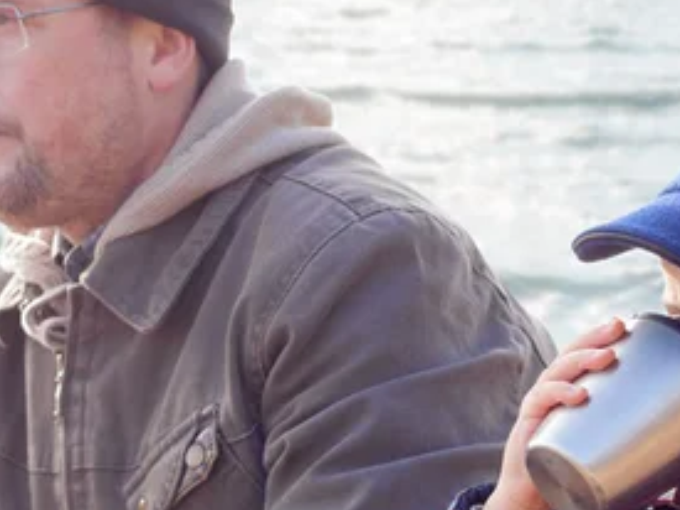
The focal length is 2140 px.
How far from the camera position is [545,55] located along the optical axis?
23.8 m

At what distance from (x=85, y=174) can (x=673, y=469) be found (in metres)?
1.37

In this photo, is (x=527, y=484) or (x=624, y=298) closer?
(x=527, y=484)

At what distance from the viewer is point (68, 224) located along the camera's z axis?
3304 millimetres

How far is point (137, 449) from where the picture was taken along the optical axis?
9.94 ft

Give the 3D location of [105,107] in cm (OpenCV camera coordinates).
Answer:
(-36, -22, 326)

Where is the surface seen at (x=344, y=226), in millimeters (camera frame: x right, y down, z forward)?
(7, -38, 2876)

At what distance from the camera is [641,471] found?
2122 mm

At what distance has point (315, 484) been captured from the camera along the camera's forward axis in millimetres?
2693

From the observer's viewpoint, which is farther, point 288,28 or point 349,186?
point 288,28

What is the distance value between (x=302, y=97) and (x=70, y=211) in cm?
39

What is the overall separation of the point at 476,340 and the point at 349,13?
101ft

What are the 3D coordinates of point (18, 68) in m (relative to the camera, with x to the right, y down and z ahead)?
(-0.49, -0.28, 3.27)

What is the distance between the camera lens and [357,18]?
31.7m

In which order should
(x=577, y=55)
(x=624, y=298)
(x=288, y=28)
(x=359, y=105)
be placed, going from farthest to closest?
(x=288, y=28) > (x=577, y=55) > (x=359, y=105) > (x=624, y=298)

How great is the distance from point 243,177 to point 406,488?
2.07ft

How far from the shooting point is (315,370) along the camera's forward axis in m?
2.79

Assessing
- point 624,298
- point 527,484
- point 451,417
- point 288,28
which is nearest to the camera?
point 527,484

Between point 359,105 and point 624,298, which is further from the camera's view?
point 359,105

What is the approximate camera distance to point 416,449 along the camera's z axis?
8.84ft

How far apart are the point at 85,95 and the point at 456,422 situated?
88cm

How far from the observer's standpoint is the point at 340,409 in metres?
2.71

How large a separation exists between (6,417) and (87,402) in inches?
12.7
